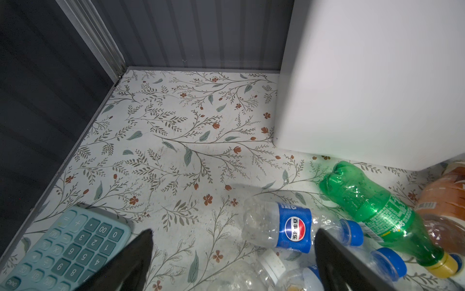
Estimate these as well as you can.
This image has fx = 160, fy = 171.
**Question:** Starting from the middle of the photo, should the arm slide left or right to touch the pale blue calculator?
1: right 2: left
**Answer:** 2

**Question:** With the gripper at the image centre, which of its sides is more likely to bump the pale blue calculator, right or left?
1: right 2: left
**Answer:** 2

